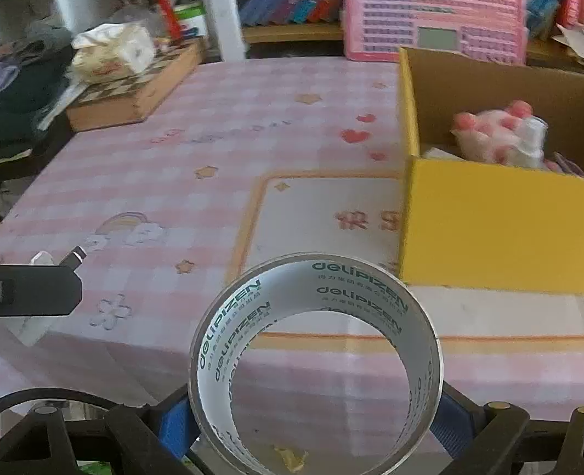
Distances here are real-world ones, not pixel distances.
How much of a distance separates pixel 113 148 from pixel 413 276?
1.490ft

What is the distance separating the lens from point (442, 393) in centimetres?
10.5

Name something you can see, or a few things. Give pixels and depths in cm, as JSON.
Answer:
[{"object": "chessboard box", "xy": [137, 86], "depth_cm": 57.9}, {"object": "pink toy", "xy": [490, 133], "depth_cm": 35.0}, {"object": "pink checked cloth", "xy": [164, 185], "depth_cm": 45.2}, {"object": "yellow cardboard box", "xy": [537, 229], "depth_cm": 24.6}, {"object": "pink board", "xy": [432, 4], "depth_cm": 59.9}, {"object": "small spray bottle", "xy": [528, 141], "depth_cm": 26.2}]

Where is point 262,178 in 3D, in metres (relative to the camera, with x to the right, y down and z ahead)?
(-0.031, -0.063, 0.435)

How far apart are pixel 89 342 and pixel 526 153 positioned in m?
0.38

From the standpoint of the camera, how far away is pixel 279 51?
74.7 cm

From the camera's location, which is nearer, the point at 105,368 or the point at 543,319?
the point at 543,319

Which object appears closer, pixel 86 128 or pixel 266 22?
pixel 86 128

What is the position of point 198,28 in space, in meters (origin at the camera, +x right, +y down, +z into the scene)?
(-0.197, -0.439, 0.760)

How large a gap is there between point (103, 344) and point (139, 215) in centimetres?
15.7

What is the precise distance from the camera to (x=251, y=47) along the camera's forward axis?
0.76 metres

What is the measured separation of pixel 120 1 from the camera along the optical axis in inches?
32.42

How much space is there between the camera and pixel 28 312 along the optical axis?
0.12m

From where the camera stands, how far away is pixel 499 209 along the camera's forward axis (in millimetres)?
243

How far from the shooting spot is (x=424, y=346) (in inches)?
4.39

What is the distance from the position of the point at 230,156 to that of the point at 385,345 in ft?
0.98

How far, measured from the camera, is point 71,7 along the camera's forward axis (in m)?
0.77

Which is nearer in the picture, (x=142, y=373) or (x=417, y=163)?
(x=417, y=163)
